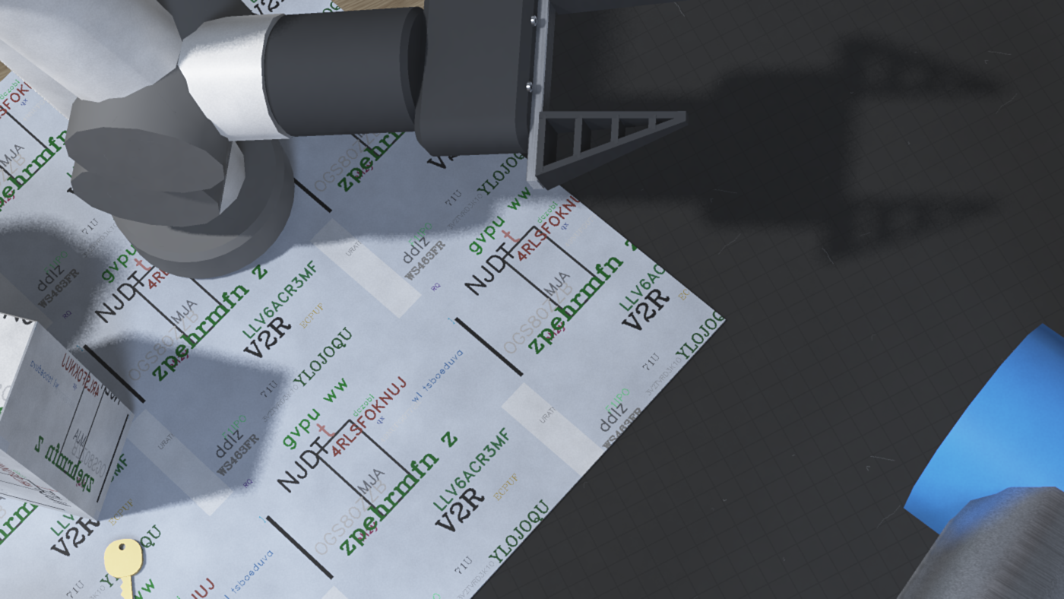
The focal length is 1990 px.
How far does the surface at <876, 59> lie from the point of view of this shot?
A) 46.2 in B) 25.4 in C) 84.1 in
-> A)
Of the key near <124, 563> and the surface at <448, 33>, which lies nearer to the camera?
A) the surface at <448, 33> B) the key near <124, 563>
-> A)
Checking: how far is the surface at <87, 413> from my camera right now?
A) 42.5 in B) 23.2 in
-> A)
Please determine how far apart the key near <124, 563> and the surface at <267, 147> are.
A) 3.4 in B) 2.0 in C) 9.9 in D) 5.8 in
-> C)
